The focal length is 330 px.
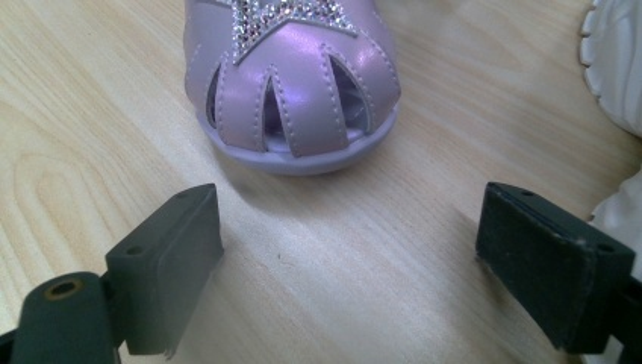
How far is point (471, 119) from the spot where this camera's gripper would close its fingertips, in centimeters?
6.0

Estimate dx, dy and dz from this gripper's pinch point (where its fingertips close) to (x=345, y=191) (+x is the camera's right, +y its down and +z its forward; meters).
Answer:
(0.000, -0.003, 0.000)

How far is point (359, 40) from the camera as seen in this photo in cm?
8.9

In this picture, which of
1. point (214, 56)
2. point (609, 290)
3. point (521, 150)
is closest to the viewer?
point (609, 290)

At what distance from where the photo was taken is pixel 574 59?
141 millimetres

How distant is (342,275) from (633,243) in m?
0.082

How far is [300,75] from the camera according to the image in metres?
0.086

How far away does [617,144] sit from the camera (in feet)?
0.395

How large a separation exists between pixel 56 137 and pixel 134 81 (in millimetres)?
36

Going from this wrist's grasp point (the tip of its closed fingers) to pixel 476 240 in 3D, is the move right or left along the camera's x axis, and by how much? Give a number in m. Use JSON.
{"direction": "right", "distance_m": 0.040}

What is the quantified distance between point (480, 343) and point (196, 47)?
116 mm

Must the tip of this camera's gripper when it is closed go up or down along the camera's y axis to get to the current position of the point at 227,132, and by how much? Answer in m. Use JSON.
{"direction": "up", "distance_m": 0.020}

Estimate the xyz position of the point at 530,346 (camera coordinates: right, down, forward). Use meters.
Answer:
(0.058, 0.045, 0.089)

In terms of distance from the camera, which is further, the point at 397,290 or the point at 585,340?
the point at 397,290

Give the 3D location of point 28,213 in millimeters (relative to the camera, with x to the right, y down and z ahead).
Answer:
(-98, 11, 110)

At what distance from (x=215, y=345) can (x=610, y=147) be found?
150 millimetres

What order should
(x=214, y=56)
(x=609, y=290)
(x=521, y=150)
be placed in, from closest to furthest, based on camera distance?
(x=609, y=290) < (x=214, y=56) < (x=521, y=150)

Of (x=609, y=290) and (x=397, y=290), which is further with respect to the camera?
(x=397, y=290)

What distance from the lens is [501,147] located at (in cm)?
12.0

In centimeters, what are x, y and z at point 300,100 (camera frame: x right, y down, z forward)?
(-0.5, -2.1, 8.7)

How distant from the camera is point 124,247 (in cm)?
6.1

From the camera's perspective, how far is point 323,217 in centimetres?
10.8

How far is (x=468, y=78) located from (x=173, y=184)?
12.4cm

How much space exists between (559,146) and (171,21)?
0.176m

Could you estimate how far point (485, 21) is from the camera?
15.4 cm

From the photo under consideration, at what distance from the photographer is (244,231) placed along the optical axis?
106 millimetres

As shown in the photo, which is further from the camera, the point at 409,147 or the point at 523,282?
the point at 409,147
